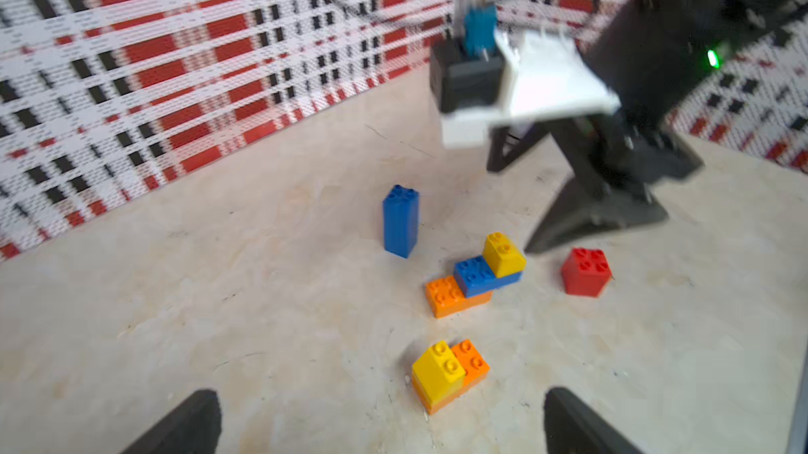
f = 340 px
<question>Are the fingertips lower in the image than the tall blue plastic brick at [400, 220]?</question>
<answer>yes</answer>
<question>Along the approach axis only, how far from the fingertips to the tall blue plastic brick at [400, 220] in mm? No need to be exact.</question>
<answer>270 mm</answer>
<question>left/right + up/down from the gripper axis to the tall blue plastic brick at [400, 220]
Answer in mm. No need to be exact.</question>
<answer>24 mm right, 88 mm down</answer>
